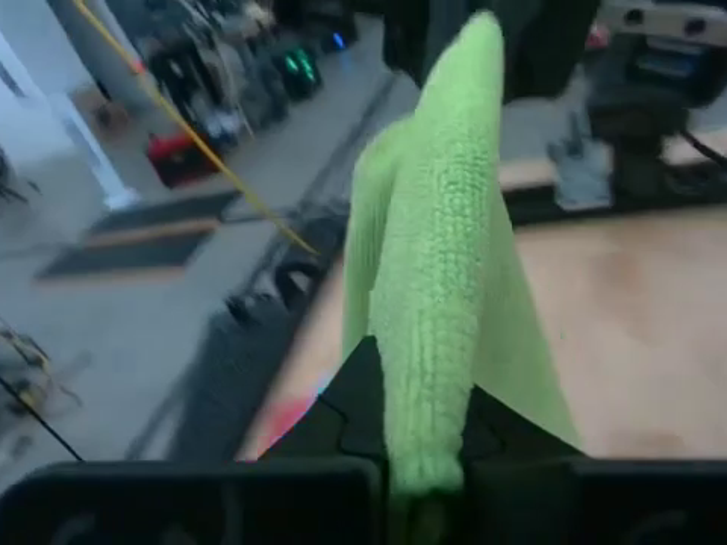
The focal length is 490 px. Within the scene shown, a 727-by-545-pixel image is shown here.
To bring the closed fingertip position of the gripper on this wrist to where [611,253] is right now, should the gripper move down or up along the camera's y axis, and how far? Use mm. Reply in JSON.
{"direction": "up", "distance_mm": 39}

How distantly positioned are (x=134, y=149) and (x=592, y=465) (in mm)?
5659

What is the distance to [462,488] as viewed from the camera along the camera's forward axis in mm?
60

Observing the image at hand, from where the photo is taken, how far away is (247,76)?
12.963 ft

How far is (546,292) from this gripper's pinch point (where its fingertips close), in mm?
415

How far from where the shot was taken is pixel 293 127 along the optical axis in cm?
423.3

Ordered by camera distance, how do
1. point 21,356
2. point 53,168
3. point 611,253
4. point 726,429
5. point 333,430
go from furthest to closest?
point 53,168 > point 21,356 > point 611,253 > point 726,429 > point 333,430

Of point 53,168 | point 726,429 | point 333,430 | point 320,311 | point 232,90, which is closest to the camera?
point 333,430

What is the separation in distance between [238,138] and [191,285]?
6.446 ft

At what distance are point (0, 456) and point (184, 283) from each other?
116.2 cm

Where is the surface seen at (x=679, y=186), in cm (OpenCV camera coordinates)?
(32.9, -8.9, 52.1)

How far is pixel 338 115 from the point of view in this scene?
403.4 cm

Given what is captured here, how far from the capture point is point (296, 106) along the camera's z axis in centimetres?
464.5

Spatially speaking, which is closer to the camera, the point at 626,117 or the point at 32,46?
the point at 626,117

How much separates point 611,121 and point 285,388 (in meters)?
0.440

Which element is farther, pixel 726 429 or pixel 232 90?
pixel 232 90

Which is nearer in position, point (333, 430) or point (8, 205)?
point (333, 430)

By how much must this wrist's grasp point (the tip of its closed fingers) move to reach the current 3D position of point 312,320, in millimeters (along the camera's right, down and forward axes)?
(-66, 35, 460)

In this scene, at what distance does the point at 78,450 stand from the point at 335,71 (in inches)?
174.00

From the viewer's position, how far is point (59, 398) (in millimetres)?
2242

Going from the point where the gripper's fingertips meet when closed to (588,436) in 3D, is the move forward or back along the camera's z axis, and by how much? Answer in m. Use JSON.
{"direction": "forward", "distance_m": 0.246}

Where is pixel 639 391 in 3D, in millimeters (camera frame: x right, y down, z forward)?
(207, 89, 372)

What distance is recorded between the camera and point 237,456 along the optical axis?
1.437ft

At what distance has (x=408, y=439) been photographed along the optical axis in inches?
2.59

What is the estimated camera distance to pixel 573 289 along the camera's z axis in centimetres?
47.7

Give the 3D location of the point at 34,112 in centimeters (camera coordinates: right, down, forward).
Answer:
(-315.2, -152.9, 454.8)

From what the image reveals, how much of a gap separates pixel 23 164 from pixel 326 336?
17.806 ft
